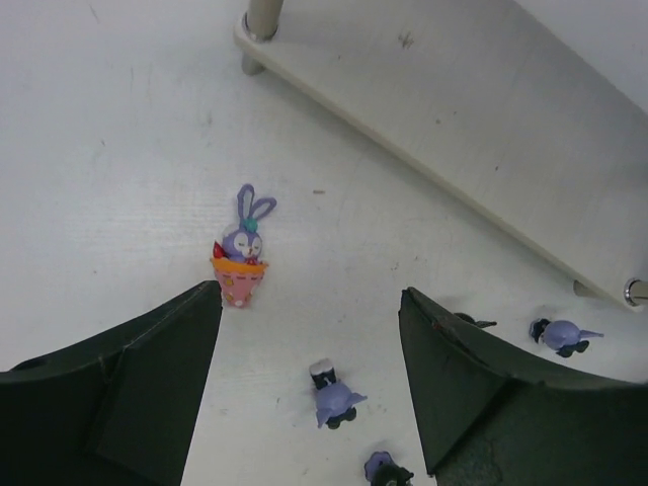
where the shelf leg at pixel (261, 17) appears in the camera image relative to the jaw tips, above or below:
Above.
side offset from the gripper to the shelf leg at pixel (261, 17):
4.4 cm left.
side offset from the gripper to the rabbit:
6.7 cm left.
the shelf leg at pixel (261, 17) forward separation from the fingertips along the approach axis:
24.0 cm.
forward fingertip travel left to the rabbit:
14.3 cm.
